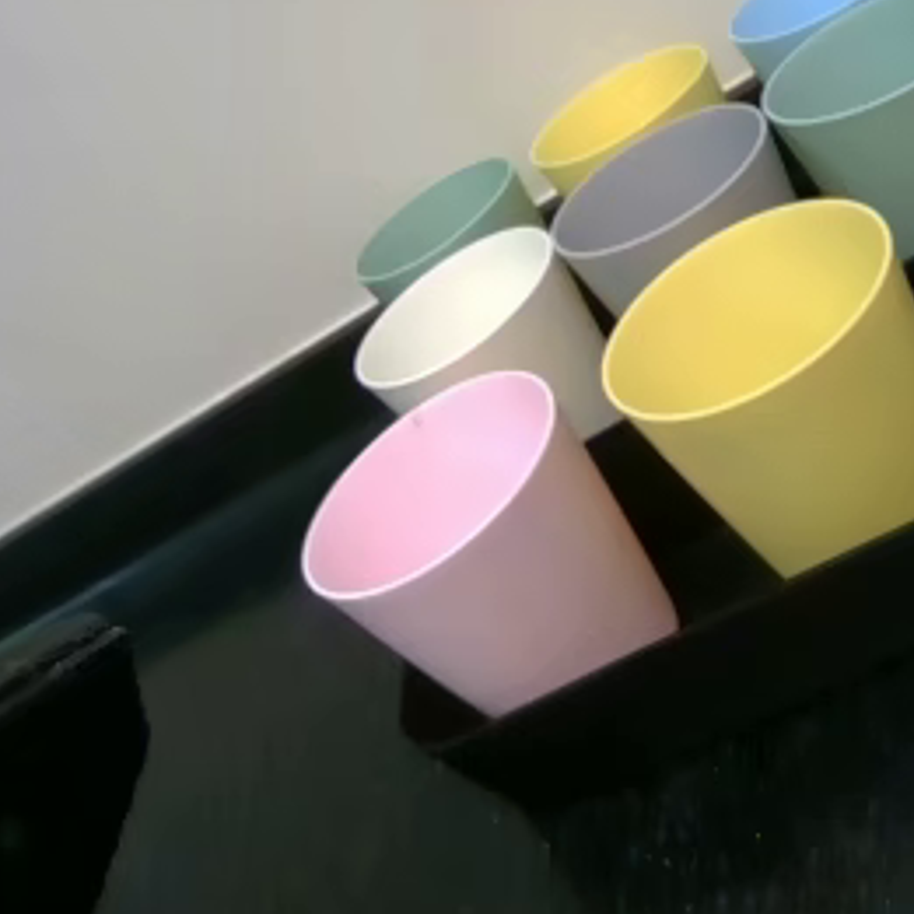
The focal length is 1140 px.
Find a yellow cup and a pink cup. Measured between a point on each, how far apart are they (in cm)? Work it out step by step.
Yellow cup: pixel (779, 302), depth ≈ 30.5 cm
Pink cup: pixel (471, 548), depth ≈ 26.3 cm
Gap across the image ≈ 9.7 cm
Depth gap = 30.5 - 26.3 = 4.2 cm
Total distance = sqrt(gap across the image^2 + depth gap^2) = sqrt(9.7^2 + 4.2^2) = 10.6 cm
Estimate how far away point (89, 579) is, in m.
0.588
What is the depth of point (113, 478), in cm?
56.3
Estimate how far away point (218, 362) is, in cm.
55.3
